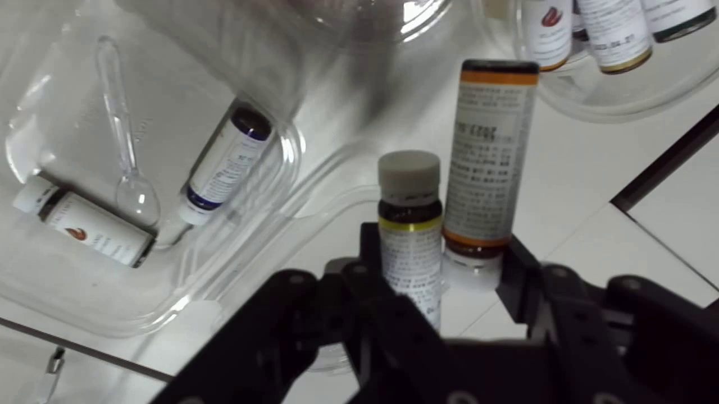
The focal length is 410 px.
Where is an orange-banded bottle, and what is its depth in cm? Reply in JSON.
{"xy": [497, 82], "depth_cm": 12.6}
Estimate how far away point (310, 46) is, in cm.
23.3
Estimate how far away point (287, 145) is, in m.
0.260
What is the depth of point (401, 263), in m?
0.154
